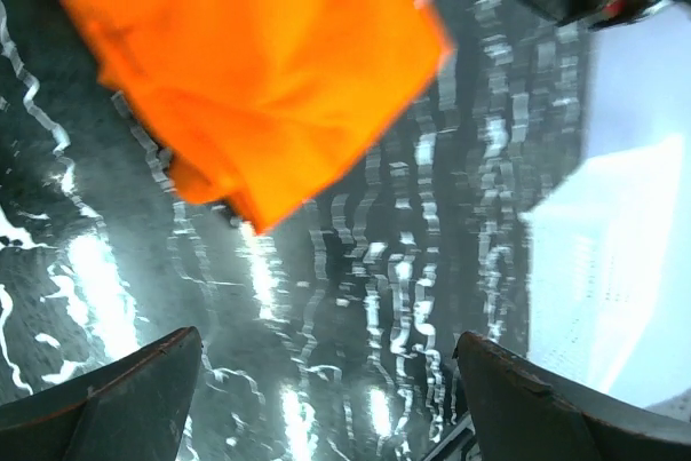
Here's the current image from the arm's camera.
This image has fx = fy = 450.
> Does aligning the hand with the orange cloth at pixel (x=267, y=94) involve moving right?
no
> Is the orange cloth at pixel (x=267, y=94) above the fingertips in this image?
yes
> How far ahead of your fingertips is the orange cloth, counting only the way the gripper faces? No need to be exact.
133 millimeters
